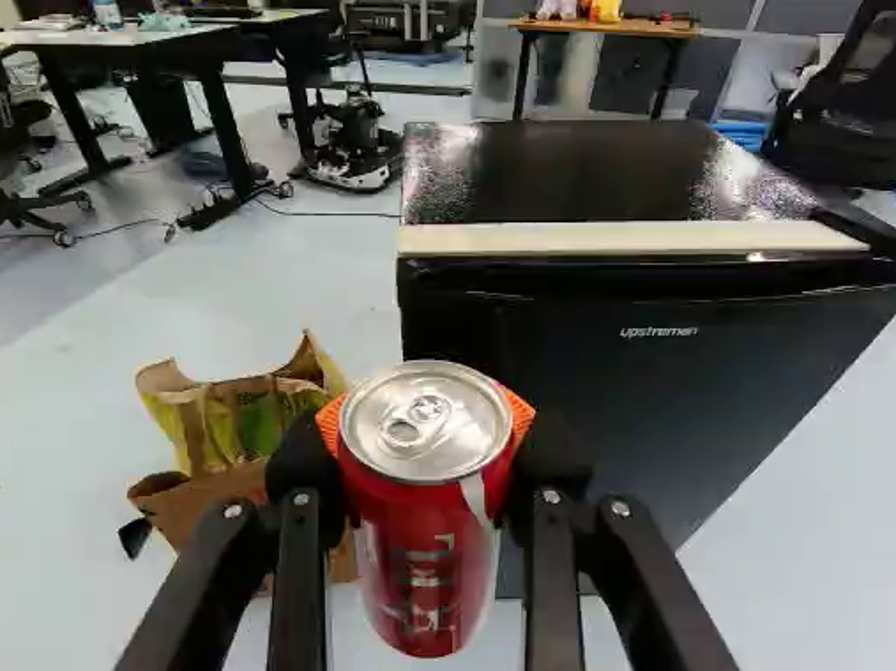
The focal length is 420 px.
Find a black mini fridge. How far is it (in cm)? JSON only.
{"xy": [640, 276], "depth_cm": 37.1}
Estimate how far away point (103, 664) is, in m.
0.769
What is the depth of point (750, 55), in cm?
260.4
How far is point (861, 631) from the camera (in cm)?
80.0
